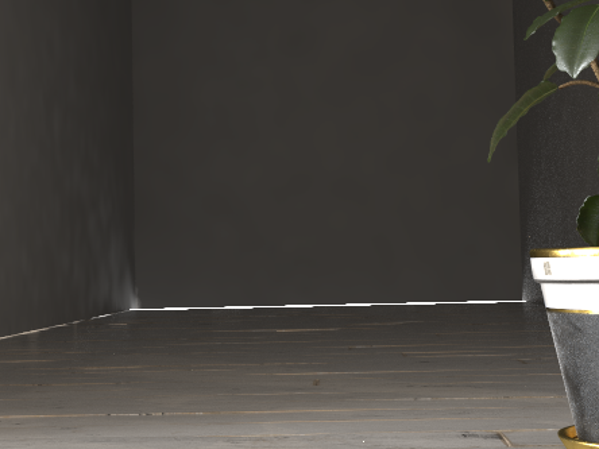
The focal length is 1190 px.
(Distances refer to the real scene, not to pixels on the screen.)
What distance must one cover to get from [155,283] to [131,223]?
46cm

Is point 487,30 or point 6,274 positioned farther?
point 487,30

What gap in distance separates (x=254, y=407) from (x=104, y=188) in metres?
5.02

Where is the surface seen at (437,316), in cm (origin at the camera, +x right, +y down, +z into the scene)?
(71, 47, 614)

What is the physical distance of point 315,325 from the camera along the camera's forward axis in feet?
18.0

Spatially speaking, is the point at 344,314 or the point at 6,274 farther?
the point at 344,314

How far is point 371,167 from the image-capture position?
26.8ft

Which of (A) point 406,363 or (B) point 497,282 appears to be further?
(B) point 497,282

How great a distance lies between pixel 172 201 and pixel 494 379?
559 cm

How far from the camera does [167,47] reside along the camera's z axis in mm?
8251

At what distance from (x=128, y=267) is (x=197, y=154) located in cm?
92

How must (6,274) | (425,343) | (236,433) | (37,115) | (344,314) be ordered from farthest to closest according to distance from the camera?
(344,314) > (37,115) > (6,274) > (425,343) > (236,433)

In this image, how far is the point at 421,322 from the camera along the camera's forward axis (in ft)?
18.0

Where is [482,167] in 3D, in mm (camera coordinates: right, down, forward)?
(1250, -388, 8137)

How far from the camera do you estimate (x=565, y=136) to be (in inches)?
248

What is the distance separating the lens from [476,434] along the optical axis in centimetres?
193

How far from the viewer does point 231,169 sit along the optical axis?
26.9 ft

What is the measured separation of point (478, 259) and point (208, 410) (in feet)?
19.5

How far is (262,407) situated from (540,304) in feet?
17.1

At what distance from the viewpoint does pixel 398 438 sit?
1905mm

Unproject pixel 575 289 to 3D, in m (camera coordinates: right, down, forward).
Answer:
(0.38, 0.09, 1.63)

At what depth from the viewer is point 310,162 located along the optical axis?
8191mm

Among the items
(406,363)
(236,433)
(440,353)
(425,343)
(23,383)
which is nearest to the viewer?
(236,433)
